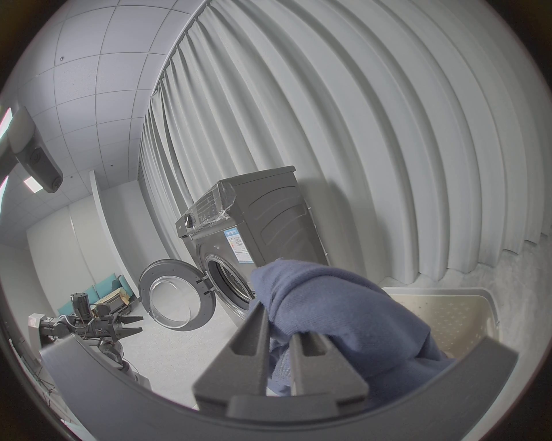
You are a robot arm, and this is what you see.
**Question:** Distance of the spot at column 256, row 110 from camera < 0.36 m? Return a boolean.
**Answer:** false

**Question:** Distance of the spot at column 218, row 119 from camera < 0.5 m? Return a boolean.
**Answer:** false

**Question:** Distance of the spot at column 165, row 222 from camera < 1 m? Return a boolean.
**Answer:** false

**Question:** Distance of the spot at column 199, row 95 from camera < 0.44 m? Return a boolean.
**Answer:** false

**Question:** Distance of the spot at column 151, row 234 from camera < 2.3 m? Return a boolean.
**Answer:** false

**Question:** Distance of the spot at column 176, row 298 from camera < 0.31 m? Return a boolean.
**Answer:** false

